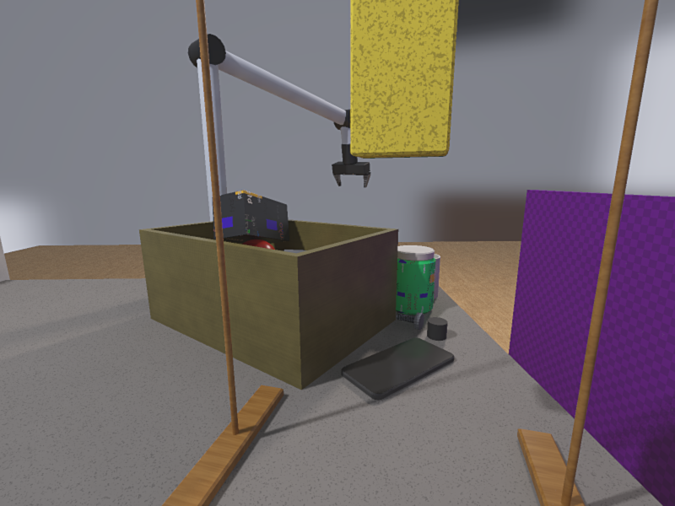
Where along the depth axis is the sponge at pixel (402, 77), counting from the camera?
0.223 metres

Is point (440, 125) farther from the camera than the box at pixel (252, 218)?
no

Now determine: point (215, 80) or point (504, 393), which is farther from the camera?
point (215, 80)

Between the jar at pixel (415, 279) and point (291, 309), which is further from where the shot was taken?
the jar at pixel (415, 279)

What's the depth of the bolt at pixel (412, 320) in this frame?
0.582 metres

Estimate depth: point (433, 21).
0.211 metres

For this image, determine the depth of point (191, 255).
0.508 metres

